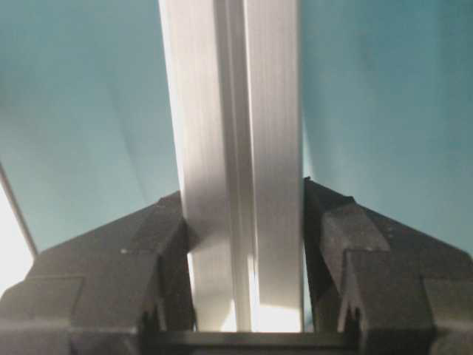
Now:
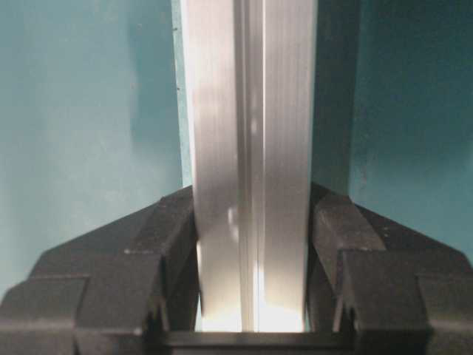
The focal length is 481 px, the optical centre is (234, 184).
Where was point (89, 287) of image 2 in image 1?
on the gripper
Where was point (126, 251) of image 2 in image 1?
on the gripper
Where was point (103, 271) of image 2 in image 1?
on the gripper
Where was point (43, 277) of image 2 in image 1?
on the gripper
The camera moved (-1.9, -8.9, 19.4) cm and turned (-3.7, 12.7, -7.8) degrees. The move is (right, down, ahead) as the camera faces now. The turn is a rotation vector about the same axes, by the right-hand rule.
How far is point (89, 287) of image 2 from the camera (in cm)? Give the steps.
Same point in image 1: it moves with the camera, so can't triangulate
Depth by eye ≈ 7.8 cm
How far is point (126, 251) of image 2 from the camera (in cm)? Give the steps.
Same point in image 1: it moves with the camera, so can't triangulate
Depth by eye ≈ 9.0 cm
